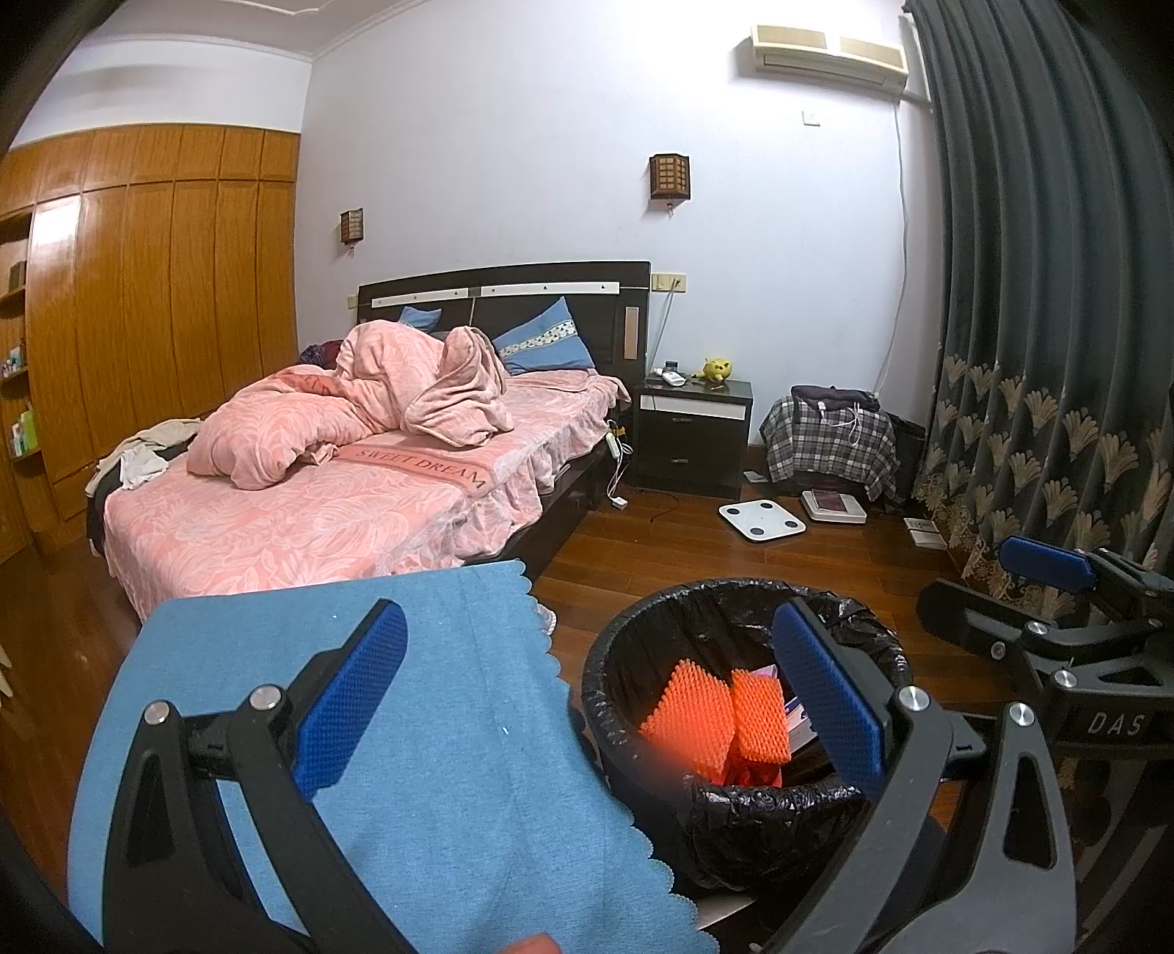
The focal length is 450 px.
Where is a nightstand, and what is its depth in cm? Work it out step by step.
Location: (690, 435)
Edges: (634, 427), (746, 441)
Size in pixels = √((746 - 634)² + (441 - 427)²) = 113 px
Physical size ≈ 49.3 cm
Distance = focal length · physical size / size in pixels = 450 · 49.3 / 113 = 196.3 cm
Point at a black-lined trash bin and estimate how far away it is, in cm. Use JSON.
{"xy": [723, 836], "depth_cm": 24.8}
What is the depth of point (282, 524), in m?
0.771
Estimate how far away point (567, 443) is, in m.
1.581
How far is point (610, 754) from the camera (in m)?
0.318
